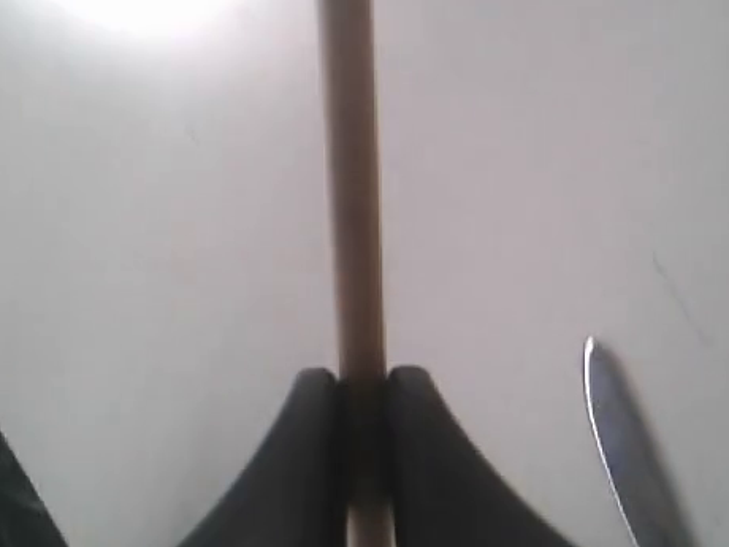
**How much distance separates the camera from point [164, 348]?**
18.3 in.

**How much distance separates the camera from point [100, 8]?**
20.6 in.

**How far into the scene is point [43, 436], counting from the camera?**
21.5 in.

